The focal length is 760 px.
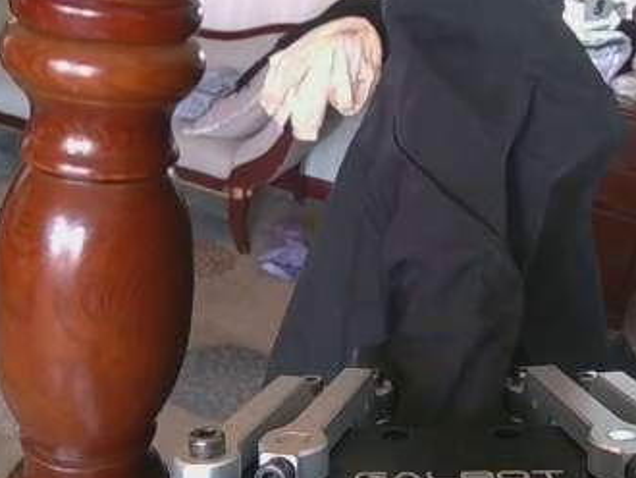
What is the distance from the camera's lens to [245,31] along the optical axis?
3463 mm

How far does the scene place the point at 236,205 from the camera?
2.95 metres

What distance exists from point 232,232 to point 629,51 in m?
1.71

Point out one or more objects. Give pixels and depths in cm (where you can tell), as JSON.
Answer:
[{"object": "clothes", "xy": [461, 197]}, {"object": "wooden stand", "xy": [93, 216], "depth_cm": 29.3}]

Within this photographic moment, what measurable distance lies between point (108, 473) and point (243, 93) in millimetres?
2678

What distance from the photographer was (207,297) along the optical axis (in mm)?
2665

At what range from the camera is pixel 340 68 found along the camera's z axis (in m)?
2.62

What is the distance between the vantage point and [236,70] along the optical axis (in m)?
3.32

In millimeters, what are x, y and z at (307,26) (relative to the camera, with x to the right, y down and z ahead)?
(-35, -789, 2775)

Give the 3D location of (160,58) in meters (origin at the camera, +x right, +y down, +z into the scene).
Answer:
(-0.056, -0.065, 0.275)

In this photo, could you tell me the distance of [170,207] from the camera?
31.3cm

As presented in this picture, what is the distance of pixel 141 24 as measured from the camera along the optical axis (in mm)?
266

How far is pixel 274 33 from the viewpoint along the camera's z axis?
3419mm

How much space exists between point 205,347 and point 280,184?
139.6 cm

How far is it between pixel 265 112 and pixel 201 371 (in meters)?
1.02
